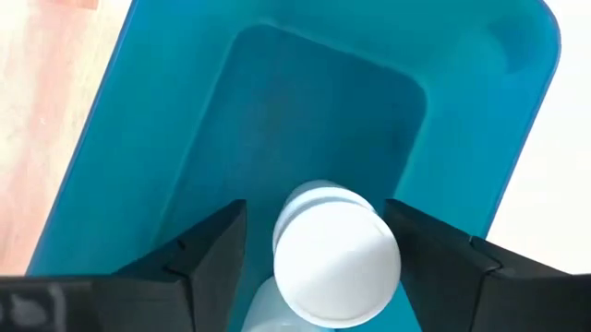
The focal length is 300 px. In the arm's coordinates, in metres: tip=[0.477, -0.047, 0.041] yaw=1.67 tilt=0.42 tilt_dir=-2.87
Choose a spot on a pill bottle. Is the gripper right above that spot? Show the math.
Pill bottle: pixel (334, 261)
Spot straight below the gripper: (322, 215)
Gap right in the image ≈ 0.003 m
Gap up in the image ≈ -0.010 m
Image right, in the arm's axes = (cos(yaw), sin(yaw)) = (cos(1.67), sin(1.67)) = (-0.099, 0.995)
Image up, in the arm's axes = (-sin(yaw), cos(yaw)) = (-0.995, -0.099)
Move = gap right × image right + gap up × image up = 0.003 × (-0.099, 0.995) + (-0.010) × (-0.995, -0.099) = (0.010, 0.004) m
Goal = tip + move = (0.477, -0.047) + (0.010, 0.004) = (0.487, -0.043) m
Length of the move = √(0.010² + 0.004²) = 0.011 m
Lined up (within 0.02 m)? 0.011 < 0.02, so yes
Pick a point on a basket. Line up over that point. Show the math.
Basket: pixel (186, 138)
Spot straight below the gripper: (322, 215)
Gap right in the image ≈ -0.070 m
Gap up in the image ≈ 0.034 m
Image right, in the arm's axes = (cos(yaw), sin(yaw)) = (cos(1.67), sin(1.67)) = (-0.099, 0.995)
Image up, in the arm's axes = (-sin(yaw), cos(yaw)) = (-0.995, -0.099)
Move = gap right × image right + gap up × image up = -0.070 × (-0.099, 0.995) + 0.034 × (-0.995, -0.099) = (-0.027, -0.073) m
Goal = tip + move = (0.477, -0.047) + (-0.027, -0.073) = (0.450, -0.120) m
Length of the move = √((-0.027)² + (-0.073)²) = 0.078 m
Lined up to begin with (within 0.02 m)? 0.078 ≥ 0.02, so no
